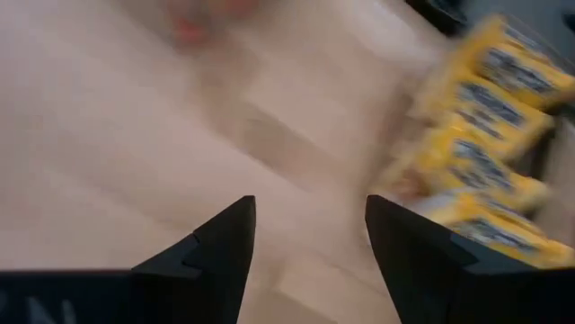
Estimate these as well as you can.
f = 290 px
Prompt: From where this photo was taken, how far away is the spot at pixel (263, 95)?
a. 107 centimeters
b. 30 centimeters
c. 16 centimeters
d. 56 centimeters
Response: b.

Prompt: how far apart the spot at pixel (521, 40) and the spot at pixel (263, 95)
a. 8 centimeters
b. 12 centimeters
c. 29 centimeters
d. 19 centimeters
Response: c.

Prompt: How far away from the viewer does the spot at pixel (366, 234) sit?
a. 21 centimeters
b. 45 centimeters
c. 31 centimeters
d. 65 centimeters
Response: c.

